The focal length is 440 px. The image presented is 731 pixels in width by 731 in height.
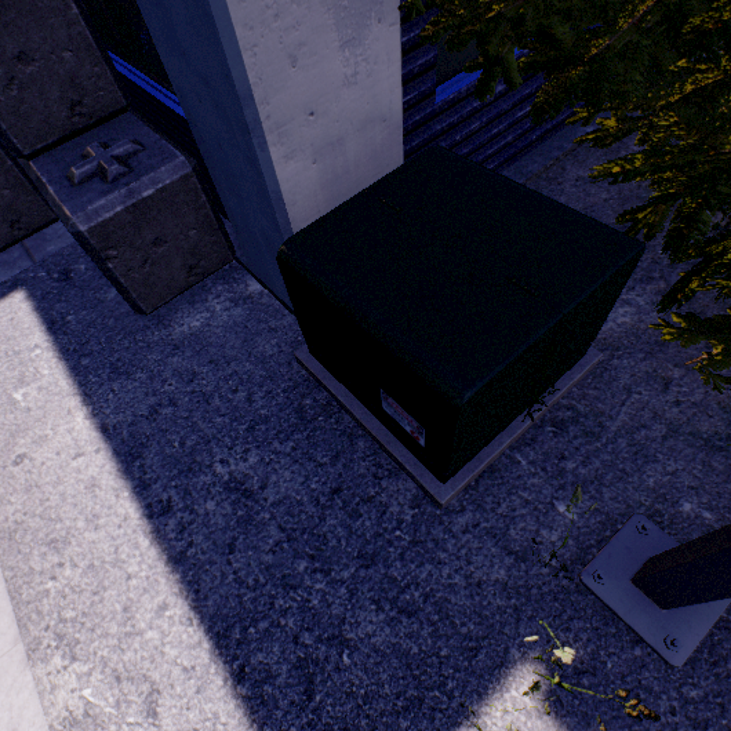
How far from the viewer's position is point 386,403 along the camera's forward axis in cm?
249

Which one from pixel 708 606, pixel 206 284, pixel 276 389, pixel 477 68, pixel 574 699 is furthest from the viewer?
pixel 206 284

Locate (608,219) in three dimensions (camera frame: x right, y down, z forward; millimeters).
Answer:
(2032, -1220, 3873)

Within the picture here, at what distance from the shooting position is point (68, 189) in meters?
2.98

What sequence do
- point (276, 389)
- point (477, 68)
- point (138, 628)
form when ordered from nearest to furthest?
point (477, 68) → point (138, 628) → point (276, 389)

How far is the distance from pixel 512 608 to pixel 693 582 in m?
0.83

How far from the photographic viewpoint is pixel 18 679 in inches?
95.5

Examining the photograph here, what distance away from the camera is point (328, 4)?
1987 mm

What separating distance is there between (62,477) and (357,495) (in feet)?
6.95

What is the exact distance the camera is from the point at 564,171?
428 centimetres

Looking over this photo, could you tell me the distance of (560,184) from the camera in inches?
165

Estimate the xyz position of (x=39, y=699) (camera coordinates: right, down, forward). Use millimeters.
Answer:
(-1856, 1900, 2363)

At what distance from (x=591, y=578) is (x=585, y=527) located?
0.90 ft

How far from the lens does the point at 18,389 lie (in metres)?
3.47

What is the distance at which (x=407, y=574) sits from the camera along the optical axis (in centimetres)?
249

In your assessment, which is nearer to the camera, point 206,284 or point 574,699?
point 574,699

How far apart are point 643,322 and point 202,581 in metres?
3.42

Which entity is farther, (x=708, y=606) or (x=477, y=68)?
(x=708, y=606)

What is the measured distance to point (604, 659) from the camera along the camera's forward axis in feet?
7.26

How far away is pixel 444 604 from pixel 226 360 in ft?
7.48

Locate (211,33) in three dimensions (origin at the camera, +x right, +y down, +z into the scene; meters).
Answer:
(-0.65, -1.40, 1.85)

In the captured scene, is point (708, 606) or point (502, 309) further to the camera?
point (708, 606)

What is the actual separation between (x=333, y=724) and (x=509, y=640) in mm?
976
